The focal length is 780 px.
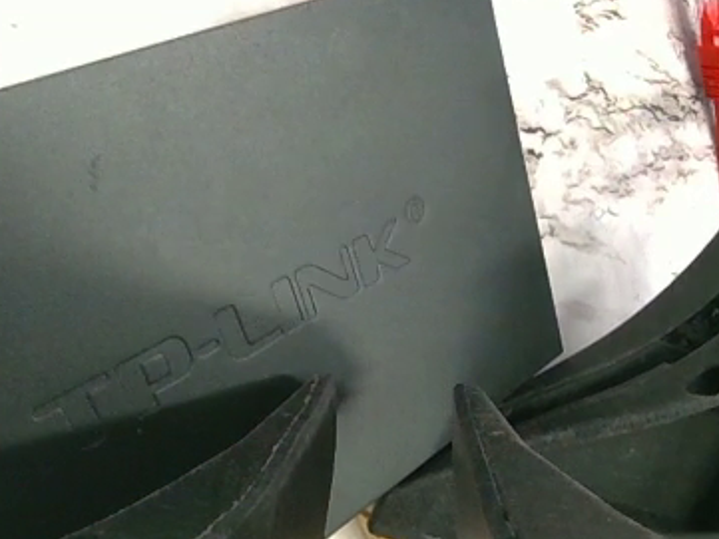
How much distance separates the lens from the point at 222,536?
7.7 centimetres

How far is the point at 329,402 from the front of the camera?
13.6 centimetres

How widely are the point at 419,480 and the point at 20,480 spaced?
0.286ft

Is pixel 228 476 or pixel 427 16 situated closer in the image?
pixel 228 476

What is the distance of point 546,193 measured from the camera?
22.7 centimetres

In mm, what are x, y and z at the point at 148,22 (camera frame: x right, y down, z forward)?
(-39, -46, 152)

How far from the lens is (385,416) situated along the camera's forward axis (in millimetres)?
163

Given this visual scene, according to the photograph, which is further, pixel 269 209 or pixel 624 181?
pixel 624 181

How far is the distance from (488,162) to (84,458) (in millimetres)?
103

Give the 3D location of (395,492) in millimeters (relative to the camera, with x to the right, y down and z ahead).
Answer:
(8, 50, 174)

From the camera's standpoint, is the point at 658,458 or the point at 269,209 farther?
the point at 658,458

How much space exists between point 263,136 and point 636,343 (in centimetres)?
10.6

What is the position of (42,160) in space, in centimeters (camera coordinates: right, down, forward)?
(-4.4, -1.5, 11.2)

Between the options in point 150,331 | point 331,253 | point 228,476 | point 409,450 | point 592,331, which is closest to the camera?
point 228,476

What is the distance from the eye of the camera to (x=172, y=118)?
12.4cm

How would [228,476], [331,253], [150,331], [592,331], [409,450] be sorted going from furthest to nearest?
1. [592,331]
2. [409,450]
3. [331,253]
4. [150,331]
5. [228,476]

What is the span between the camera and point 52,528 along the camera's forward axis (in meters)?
0.118

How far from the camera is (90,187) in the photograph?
0.116 m

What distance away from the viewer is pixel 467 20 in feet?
0.539

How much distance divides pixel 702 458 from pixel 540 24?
12.5 cm

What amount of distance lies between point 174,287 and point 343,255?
0.035 metres

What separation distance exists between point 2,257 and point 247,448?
0.042 metres

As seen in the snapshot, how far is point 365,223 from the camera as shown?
152 mm
